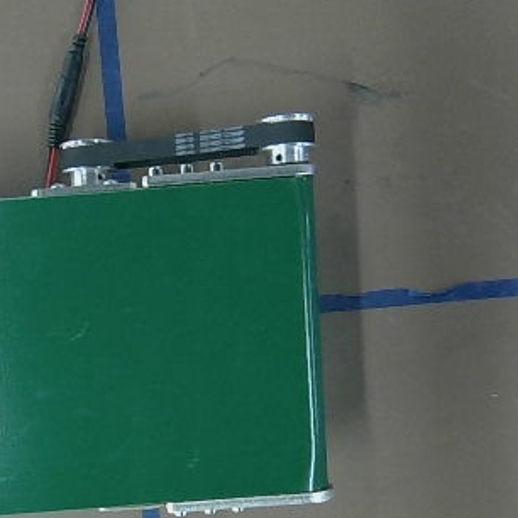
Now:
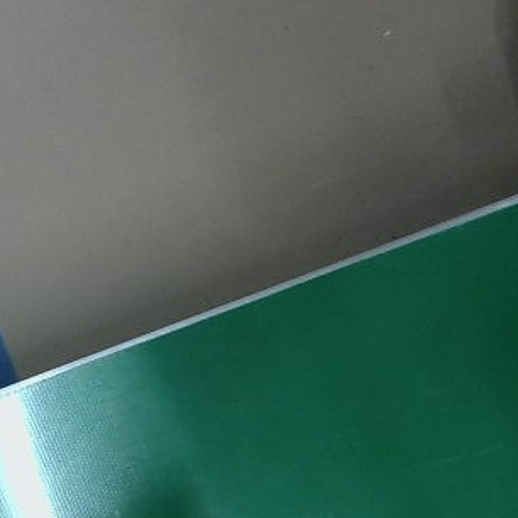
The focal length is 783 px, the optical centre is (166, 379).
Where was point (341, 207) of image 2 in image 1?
out of view
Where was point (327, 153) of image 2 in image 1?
out of view
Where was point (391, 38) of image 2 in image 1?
out of view
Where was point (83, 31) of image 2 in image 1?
out of view
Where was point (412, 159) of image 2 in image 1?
out of view
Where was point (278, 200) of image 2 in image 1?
out of view
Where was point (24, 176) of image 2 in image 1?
out of view
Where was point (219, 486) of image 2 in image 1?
out of view
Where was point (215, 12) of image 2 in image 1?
out of view
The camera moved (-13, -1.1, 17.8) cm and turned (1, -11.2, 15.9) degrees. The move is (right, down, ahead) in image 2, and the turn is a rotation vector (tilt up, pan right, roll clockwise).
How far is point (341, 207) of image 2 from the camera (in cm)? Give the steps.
Same point in image 1: out of view, so can't triangulate
Depth by eye: about 26.7 cm
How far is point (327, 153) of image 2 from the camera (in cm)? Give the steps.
Same point in image 1: out of view, so can't triangulate
Depth by eye: about 26.5 cm
